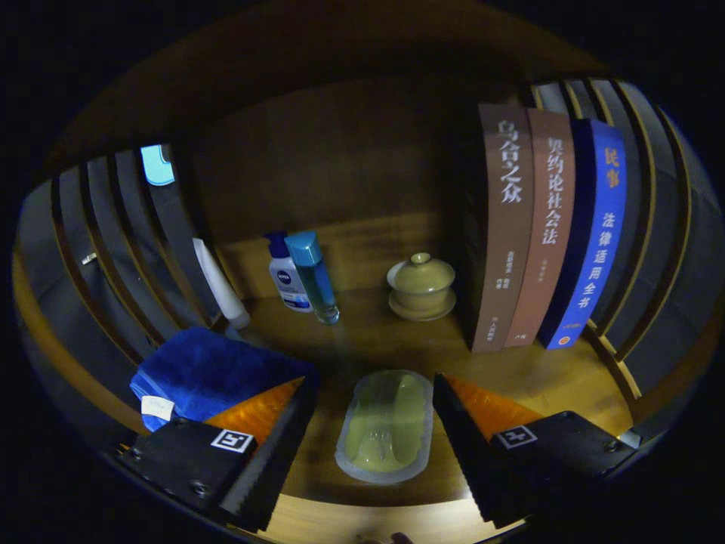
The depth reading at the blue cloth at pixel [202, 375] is 18.0 cm.
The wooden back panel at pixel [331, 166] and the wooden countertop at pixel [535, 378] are 36.2 cm apart.
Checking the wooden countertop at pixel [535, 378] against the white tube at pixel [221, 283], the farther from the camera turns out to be the white tube.
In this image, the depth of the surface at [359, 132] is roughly 26.1 cm.
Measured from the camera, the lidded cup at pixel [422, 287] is 26.2 cm away.
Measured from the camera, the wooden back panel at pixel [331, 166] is 28.9 cm away.
